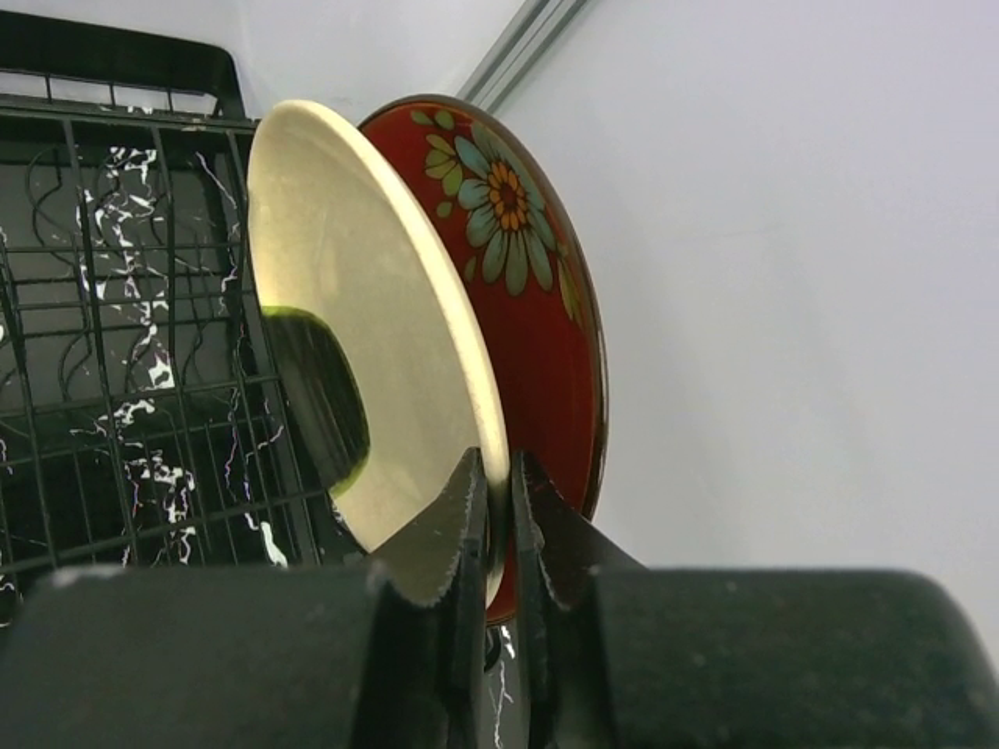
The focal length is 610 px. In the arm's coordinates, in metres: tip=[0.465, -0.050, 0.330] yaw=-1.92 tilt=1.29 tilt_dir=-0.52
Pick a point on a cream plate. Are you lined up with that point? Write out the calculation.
Cream plate: at (348, 250)
Spot straight below the gripper: (383, 508)
Offset right in the picture ≈ -0.029 m
Offset up in the picture ≈ 0.078 m
Picture right, in the arm's axes = (cos(yaw), sin(yaw)) = (cos(-1.92), sin(-1.92)) = (-0.342, -0.940)
Picture up, in the arm's axes = (-sin(yaw), cos(yaw)) = (0.940, -0.342)
Move = offset right × picture right + offset up × picture up = -0.029 × (-0.342, -0.940) + 0.078 × (0.940, -0.342) = (0.083, 0.001) m
Target = tip + move = (0.465, -0.050) + (0.083, 0.001) = (0.548, -0.049) m
Distance to move = √(0.083² + 0.001²) = 0.083 m
Lined up (within 0.02 m)? 0.083 ≥ 0.02, so no
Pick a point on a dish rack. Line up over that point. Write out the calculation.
Dish rack: at (150, 440)
Spot straight below the gripper: (383, 508)
Offset right in the picture ≈ -0.074 m
Offset up in the picture ≈ 0.071 m
Picture right, in the arm's axes = (cos(yaw), sin(yaw)) = (cos(-1.92), sin(-1.92)) = (-0.342, -0.940)
Picture up, in the arm's axes = (-sin(yaw), cos(yaw)) = (0.940, -0.342)
Move = offset right × picture right + offset up × picture up = -0.074 × (-0.342, -0.940) + 0.071 × (0.940, -0.342) = (0.092, 0.045) m
Target = tip + move = (0.465, -0.050) + (0.092, 0.045) = (0.557, -0.005) m
Distance to move = √(0.092² + 0.045²) = 0.102 m
Lined up before moving (within 0.02 m)? 0.102 ≥ 0.02, so no
